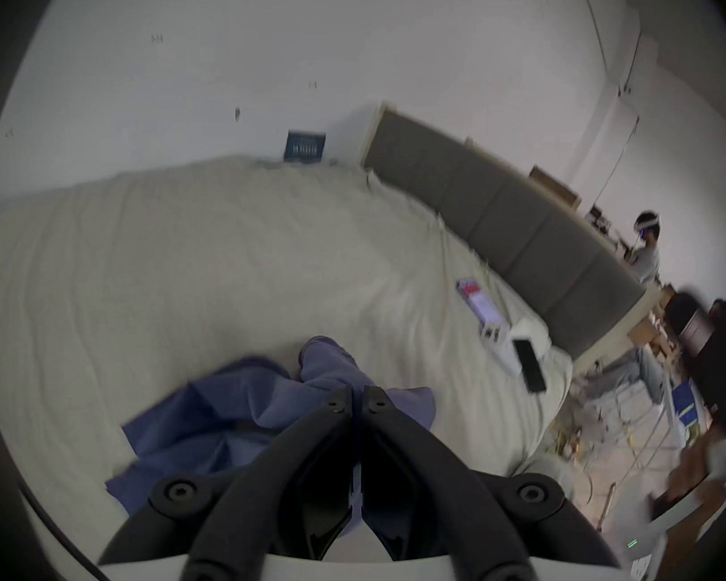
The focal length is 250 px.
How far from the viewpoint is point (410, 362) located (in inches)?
16.51

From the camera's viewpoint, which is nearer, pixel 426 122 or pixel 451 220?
pixel 451 220

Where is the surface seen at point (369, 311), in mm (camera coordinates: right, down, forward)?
(12, 38, 464)

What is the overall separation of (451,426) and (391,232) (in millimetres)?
493

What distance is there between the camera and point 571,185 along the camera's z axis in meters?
2.93

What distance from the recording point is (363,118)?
98.0 cm

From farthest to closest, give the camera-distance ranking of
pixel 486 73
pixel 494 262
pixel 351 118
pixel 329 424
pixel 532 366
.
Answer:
1. pixel 486 73
2. pixel 351 118
3. pixel 494 262
4. pixel 532 366
5. pixel 329 424

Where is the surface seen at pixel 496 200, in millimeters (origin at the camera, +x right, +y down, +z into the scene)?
(375, -247, 618)

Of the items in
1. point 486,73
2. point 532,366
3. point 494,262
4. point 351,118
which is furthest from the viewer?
point 486,73

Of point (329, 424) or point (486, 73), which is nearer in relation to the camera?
point (329, 424)

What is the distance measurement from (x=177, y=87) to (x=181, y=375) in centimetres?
88.4

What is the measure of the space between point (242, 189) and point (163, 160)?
41.6cm

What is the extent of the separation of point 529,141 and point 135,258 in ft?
9.14

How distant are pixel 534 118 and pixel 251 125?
2.29 metres

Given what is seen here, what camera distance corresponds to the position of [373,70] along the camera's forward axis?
810mm

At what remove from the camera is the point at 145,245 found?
1.245 feet

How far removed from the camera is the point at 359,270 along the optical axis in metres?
0.53

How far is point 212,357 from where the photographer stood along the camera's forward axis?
1.009 ft

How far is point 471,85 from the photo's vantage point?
1081mm

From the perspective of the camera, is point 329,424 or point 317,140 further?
point 317,140

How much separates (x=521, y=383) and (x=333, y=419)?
1.774 feet

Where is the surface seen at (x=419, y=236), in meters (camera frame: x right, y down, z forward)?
(0.164, -0.155, 0.705)

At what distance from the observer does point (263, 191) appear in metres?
0.65
